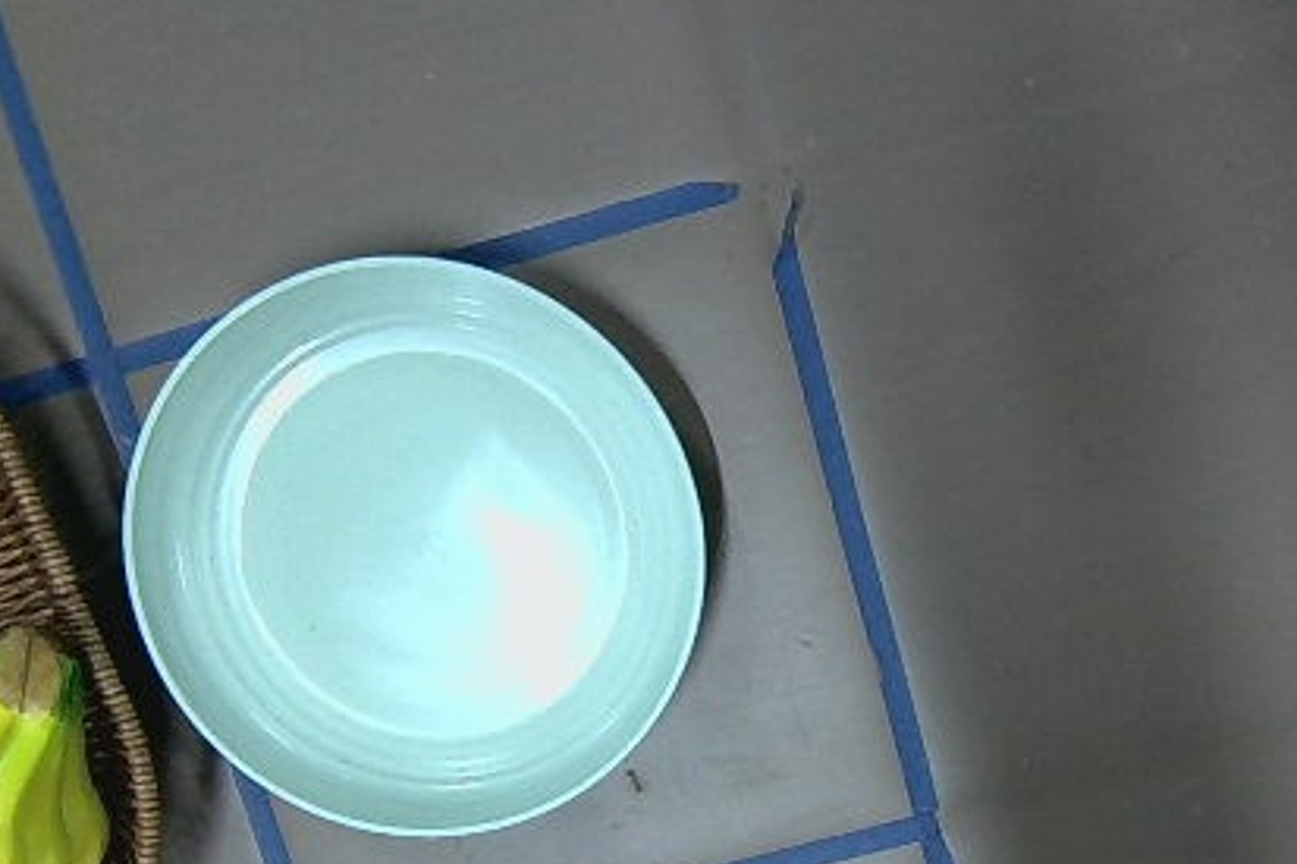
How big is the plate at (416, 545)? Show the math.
True size ~ 19.5 cm
Edges: (127, 546), (708, 546)
Apparent size = 708 - 127 = 581 px
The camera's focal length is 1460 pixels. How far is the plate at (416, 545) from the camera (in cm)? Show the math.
Distance = focal length * true size / apparent size = 1460 * 19.5 / 581 = 49.0 cm
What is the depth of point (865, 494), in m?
0.512
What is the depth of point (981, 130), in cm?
49.1
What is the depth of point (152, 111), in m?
0.488
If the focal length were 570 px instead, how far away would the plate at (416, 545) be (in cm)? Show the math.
Distance = focal length * true size / apparent size = 570 * 19.5 / 581 = 19.1 cm
